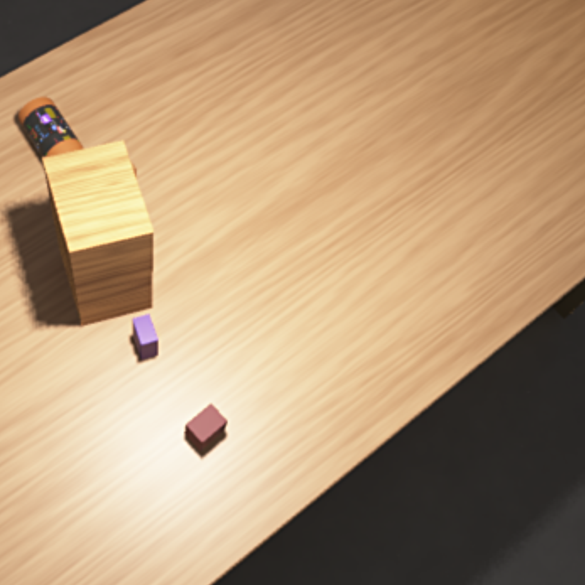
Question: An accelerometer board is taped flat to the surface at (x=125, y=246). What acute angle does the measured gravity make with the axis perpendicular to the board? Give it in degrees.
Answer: 89°.

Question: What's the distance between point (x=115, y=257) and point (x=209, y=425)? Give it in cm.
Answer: 25 centimetres.

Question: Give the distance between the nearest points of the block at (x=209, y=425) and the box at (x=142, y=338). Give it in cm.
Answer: 10 centimetres.

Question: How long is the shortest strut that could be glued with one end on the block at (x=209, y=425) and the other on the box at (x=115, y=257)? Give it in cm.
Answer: 17 centimetres.

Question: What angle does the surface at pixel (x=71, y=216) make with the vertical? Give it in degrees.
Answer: 89°.

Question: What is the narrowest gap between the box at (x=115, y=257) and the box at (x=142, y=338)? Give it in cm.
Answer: 3 centimetres.

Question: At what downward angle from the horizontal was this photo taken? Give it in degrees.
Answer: 64°.

